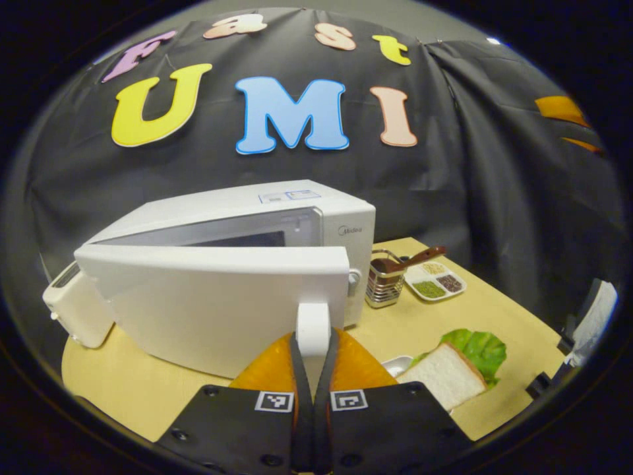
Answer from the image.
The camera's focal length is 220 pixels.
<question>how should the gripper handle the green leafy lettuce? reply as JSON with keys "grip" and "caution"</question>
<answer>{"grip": "light pinch near the thicker base of the leaf", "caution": "don't squeeze hard or drag it, it tears easily"}</answer>
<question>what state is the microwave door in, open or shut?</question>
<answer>partly open</answer>
<question>Quick one: depth of pixel 270,210, in m? Tell me briefly.</question>
<answer>0.253 m from the camera.</answer>
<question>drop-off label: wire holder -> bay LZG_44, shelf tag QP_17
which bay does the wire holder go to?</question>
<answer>LZG_44</answer>
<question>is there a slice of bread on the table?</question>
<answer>yes, on the right side</answer>
<question>Guess how far the white door handle near 313,323 is from the lens. Give it in m. Tell me briefly.</question>
<answer>About 0.123 m.</answer>
<question>Need depth of the white microwave oven near 260,218 from the camera. Give it in m. Tell me briefly.</question>
<answer>Its depth is about 0.250 m.</answer>
